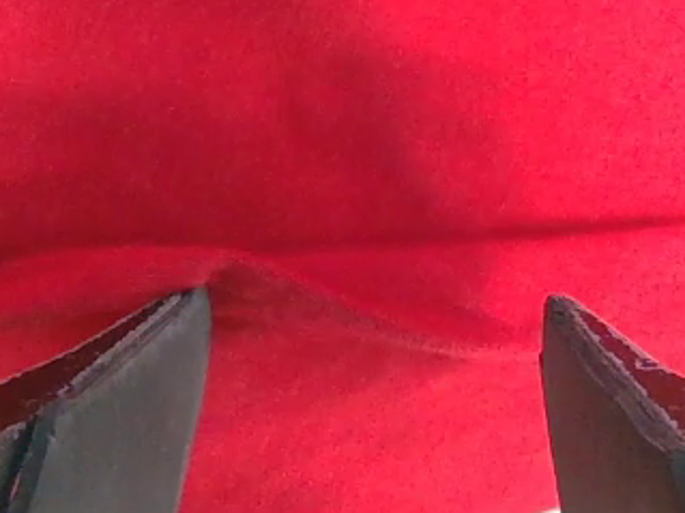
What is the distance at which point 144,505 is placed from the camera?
119mm

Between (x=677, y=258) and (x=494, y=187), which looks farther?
(x=677, y=258)

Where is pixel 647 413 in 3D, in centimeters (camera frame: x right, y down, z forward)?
(3.3, 1.7, 9.0)

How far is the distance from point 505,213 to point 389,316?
38 millimetres

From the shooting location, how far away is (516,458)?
221 mm

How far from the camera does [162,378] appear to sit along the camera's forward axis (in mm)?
124

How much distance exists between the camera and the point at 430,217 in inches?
7.24

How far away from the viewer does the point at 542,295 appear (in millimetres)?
203

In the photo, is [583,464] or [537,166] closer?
[583,464]

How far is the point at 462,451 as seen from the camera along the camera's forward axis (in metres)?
0.212

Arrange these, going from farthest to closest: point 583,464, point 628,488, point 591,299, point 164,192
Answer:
point 591,299 > point 164,192 > point 583,464 > point 628,488

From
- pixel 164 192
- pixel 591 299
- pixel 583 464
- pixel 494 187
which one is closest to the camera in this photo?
pixel 583 464

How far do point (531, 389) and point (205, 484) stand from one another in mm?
85

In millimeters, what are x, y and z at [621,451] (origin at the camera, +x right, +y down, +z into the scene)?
(31, 22, 93)

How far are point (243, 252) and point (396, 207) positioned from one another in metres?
0.035

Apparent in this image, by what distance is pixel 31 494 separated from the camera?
8.4 cm

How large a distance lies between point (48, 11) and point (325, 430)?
0.106 m

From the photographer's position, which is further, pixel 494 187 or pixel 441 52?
pixel 494 187

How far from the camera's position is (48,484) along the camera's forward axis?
0.088 metres

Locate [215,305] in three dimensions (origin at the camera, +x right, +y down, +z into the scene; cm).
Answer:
(-2.4, 0.9, 16.5)

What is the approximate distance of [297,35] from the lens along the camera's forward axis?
0.152 metres

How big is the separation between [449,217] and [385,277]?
21 millimetres

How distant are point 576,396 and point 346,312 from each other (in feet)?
0.218
